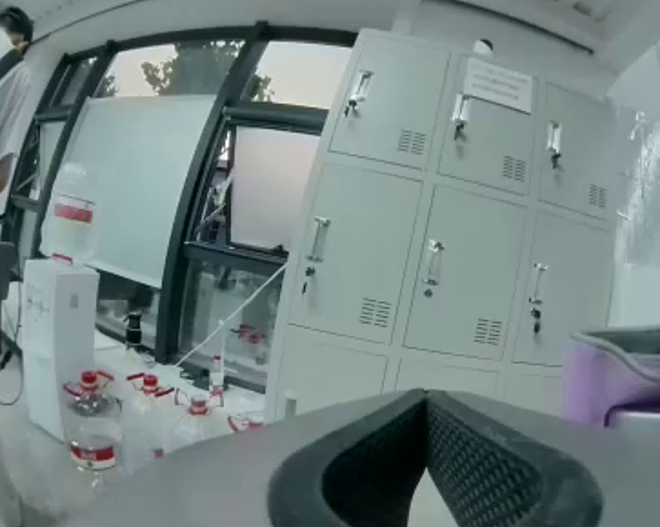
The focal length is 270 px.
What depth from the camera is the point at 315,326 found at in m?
0.682

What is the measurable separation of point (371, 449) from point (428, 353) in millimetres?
612

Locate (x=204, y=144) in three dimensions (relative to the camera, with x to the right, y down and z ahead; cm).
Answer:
(-75.6, -67.5, 156.4)

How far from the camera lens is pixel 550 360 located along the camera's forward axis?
548 millimetres

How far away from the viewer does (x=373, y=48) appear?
699 millimetres

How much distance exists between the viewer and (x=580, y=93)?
1.817 ft

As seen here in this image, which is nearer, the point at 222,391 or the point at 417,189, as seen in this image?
the point at 417,189

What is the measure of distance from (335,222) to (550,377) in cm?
71.1

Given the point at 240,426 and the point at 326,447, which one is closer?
the point at 326,447

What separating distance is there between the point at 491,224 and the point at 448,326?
285 millimetres

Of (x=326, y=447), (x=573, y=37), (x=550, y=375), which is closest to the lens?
(x=326, y=447)

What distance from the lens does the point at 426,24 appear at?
3.694 ft

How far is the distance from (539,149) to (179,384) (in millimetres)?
1860

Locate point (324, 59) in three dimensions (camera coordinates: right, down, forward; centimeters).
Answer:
(-11.0, -132.9, 160.0)

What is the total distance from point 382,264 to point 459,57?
67.2 centimetres

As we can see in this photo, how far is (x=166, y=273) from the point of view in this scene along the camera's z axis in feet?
5.199

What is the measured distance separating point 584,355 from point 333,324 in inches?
22.72

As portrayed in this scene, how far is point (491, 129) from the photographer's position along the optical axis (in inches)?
24.20

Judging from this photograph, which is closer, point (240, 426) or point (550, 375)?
point (550, 375)

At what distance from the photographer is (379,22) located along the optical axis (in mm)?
1359

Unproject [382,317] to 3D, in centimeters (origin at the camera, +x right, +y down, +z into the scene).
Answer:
(12.3, 13.0, 64.9)

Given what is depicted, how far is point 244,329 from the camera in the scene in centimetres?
195.7

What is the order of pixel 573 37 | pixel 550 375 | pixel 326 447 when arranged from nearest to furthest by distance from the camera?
pixel 326 447 < pixel 550 375 < pixel 573 37
